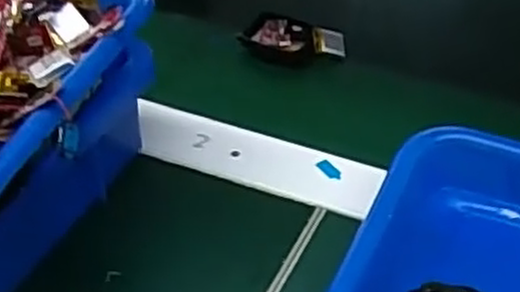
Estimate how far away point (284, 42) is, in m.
0.48
